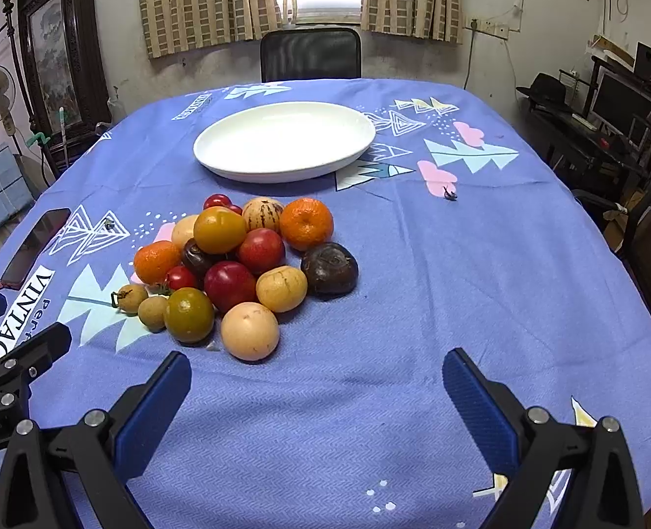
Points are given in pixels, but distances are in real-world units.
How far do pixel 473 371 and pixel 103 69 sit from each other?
202.6 centimetres

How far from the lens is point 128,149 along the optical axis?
461mm

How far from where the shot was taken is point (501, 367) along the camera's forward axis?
0.186m

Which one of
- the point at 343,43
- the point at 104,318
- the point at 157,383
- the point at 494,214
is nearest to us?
the point at 157,383

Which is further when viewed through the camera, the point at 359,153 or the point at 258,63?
the point at 258,63

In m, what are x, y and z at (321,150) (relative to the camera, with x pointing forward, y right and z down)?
(0.400, -0.005, -0.159)

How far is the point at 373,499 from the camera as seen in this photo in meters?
0.130

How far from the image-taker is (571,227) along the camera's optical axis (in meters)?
0.271

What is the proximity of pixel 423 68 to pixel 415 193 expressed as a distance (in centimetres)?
134.6

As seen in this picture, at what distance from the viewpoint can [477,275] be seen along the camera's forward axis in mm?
247

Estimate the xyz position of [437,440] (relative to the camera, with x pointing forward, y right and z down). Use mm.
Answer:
(153, 69, 107)

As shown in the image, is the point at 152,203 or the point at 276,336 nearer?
the point at 276,336

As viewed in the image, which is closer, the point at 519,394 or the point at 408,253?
the point at 519,394

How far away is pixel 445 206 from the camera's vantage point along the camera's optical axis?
0.315 meters

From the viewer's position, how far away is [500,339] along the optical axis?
202mm

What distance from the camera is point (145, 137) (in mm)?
497

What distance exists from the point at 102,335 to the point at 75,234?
0.640ft

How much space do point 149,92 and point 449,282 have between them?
179.3cm

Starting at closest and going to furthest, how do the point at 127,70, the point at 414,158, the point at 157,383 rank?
the point at 157,383, the point at 414,158, the point at 127,70

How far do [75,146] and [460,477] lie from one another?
78.57 inches

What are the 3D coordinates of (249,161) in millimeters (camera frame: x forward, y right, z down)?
(385, -103, -140)

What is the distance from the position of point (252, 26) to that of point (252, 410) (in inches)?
56.82

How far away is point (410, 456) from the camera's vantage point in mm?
148
